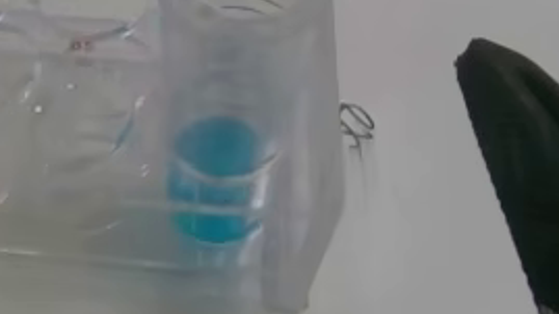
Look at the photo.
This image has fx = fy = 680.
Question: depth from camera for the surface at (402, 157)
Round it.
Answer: ~10 inches.

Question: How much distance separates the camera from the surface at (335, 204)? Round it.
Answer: ~9 inches.

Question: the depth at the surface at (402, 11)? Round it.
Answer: ~11 inches.

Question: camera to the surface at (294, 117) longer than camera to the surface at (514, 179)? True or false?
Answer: True.

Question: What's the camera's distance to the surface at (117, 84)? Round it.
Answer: ~9 inches.

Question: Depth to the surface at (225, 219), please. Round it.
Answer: ~7 inches.

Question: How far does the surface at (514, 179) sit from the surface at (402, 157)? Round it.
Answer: ~5 inches.

